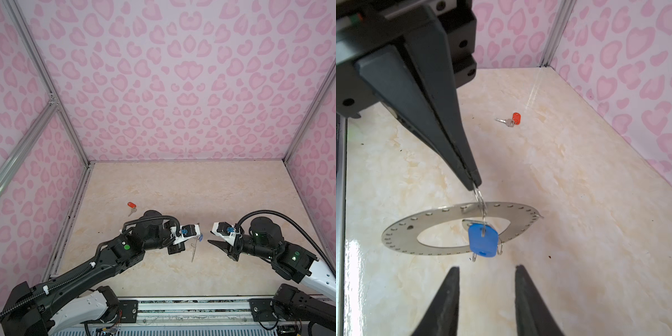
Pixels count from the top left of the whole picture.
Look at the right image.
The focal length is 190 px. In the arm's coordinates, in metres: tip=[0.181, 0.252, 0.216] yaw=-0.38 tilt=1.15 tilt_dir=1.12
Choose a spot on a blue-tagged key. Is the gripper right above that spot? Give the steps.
Blue-tagged key: pixel (483, 240)
Where the gripper would land: (460, 310)
Gap right in the picture ~ 0.005 m
Gap up in the picture ~ 0.029 m
Picture right, in the arm's axes = (cos(yaw), sin(yaw)) = (cos(-0.38), sin(-0.38)) = (0.929, -0.371)
Picture up, in the arm's axes = (-sin(yaw), cos(yaw)) = (0.371, 0.929)
Move = gap right * picture right + gap up * picture up = 0.005 * (0.929, -0.371) + 0.029 * (0.371, 0.929) = (0.015, 0.025) m
Goal = tip + move = (0.181, 0.252) + (0.015, 0.025) = (0.196, 0.277) m
Distance to move = sqrt(0.015**2 + 0.025**2) = 0.029 m
Lined up (within 0.02 m)? 0.029 >= 0.02, so no
